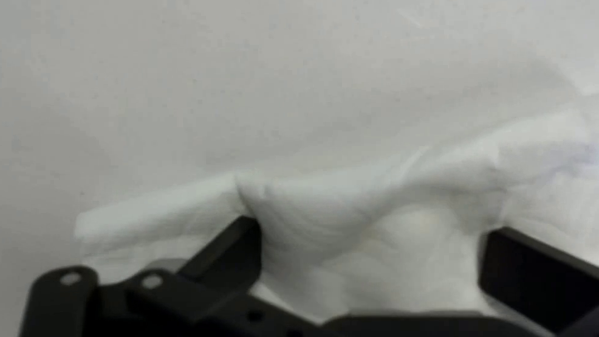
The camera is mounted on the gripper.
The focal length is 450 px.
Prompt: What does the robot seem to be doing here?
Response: The gripper seems to be picking up or moving a piece of soft white material on a pale surface.

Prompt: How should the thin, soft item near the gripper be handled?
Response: Pinch it gently to avoid tearing it.

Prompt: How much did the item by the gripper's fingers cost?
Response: I can't tell its price from a photo.

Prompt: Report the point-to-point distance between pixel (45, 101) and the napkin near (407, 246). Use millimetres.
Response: 130

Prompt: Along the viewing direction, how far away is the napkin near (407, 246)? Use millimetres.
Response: 147

